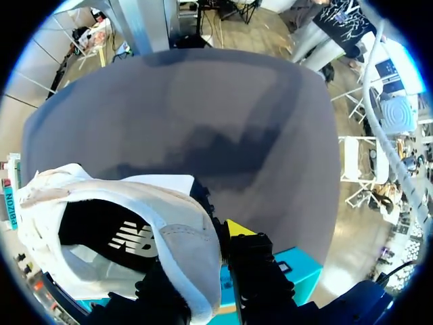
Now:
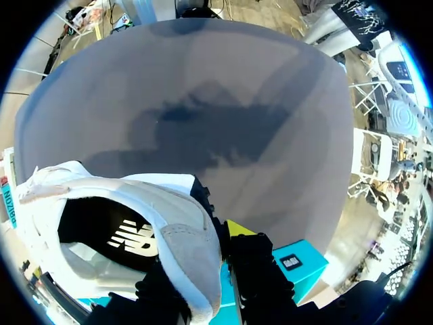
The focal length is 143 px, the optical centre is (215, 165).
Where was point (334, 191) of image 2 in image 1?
[323, 196]
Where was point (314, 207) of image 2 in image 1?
[301, 213]
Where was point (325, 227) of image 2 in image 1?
[318, 234]
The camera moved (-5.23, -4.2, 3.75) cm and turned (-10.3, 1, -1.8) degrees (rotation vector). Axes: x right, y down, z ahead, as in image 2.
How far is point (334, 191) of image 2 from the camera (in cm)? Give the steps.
Same point in image 1: (323, 196)
Lens distortion: too large to triangulate
Estimated depth ≈ 35.8 cm
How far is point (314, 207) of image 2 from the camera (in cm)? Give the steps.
Same point in image 1: (301, 213)
Lens distortion: too large to triangulate
Estimated depth ≈ 34.9 cm
